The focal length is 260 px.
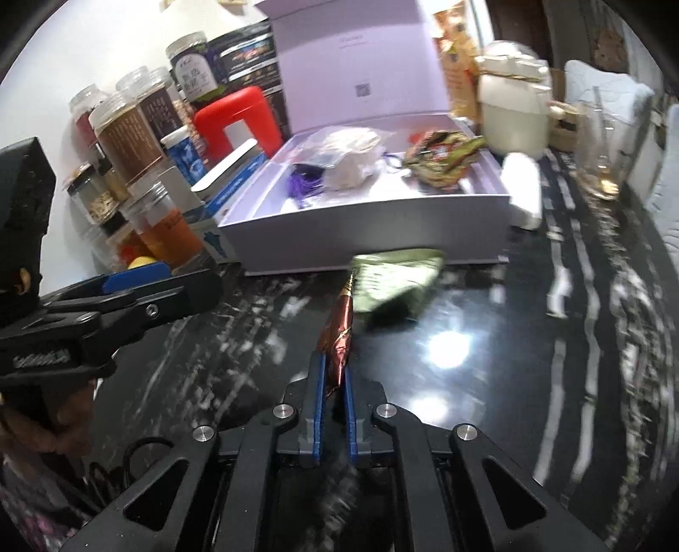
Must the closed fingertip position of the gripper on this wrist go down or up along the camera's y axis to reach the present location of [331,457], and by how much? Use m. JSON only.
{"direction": "down", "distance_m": 0.053}

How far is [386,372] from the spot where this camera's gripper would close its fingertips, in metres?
0.035

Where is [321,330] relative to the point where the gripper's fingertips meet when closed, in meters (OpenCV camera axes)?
(-0.009, -0.009, 0.046)

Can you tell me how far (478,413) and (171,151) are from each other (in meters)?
0.344

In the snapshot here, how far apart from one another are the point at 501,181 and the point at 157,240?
12.60 inches

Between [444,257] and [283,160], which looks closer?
[444,257]

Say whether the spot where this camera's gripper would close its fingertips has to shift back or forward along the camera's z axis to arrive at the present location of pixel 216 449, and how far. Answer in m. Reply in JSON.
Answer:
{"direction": "back", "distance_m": 0.072}

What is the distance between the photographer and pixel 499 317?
0.468ft

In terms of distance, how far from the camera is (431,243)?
0.169 metres

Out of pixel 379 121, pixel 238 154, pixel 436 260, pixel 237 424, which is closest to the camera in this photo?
pixel 237 424

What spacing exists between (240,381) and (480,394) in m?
0.151

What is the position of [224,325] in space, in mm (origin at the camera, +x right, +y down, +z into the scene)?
(-91, 30, 202)

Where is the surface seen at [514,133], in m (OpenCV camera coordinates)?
(0.217, -0.187, 0.216)

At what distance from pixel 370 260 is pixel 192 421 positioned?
6.75 inches

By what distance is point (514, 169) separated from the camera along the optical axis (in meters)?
0.206

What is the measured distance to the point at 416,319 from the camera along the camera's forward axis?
16.1 cm

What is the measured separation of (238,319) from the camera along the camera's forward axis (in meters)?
0.202

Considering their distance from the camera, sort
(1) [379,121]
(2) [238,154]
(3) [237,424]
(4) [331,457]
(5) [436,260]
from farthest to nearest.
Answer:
(1) [379,121], (2) [238,154], (5) [436,260], (3) [237,424], (4) [331,457]

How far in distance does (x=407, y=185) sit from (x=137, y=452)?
1.196 feet

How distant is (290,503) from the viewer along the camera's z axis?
10.5 cm

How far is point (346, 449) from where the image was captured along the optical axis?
0.397 feet

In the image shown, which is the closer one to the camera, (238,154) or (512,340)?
(512,340)

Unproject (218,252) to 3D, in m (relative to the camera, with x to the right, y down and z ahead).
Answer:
(-0.118, -0.038, 0.247)

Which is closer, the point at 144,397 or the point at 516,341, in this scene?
the point at 516,341

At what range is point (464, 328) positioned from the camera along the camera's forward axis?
0.480 feet

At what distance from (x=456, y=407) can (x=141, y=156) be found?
13.22 inches

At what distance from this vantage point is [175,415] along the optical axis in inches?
6.16
